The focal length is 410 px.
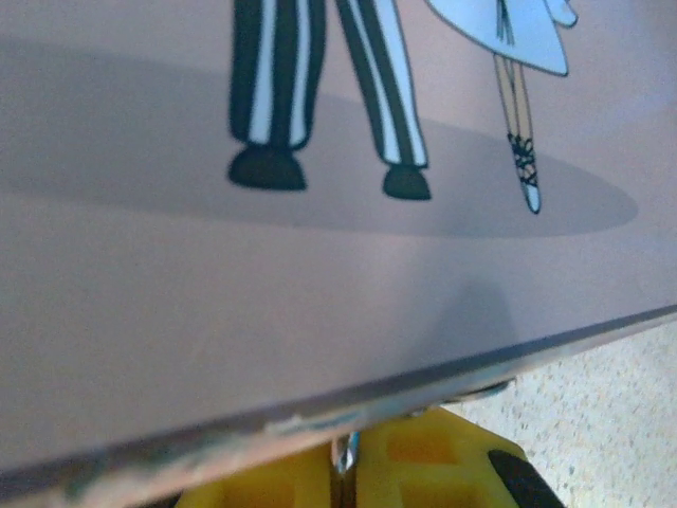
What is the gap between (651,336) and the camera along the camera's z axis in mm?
298

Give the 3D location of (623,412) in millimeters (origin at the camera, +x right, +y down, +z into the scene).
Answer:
(178, 99, 254)

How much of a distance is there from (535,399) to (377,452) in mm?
168

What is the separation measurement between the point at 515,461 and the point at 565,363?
0.19 metres

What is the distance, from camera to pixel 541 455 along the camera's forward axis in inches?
7.66

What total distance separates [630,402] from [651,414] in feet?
0.10

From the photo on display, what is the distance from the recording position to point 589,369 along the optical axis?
236mm

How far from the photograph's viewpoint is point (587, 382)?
0.764ft

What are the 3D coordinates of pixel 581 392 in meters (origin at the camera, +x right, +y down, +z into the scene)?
(0.135, 0.077, 0.226)

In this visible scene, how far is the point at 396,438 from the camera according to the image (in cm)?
7.0

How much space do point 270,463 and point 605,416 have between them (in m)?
0.26

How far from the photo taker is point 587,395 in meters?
0.23

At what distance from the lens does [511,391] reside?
189 millimetres

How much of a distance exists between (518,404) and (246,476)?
16.9 centimetres

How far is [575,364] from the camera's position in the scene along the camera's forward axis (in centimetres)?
22.8

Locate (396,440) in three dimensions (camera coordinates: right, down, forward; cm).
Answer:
(1.0, 3.2, 6.9)

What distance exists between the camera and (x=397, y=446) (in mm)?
69
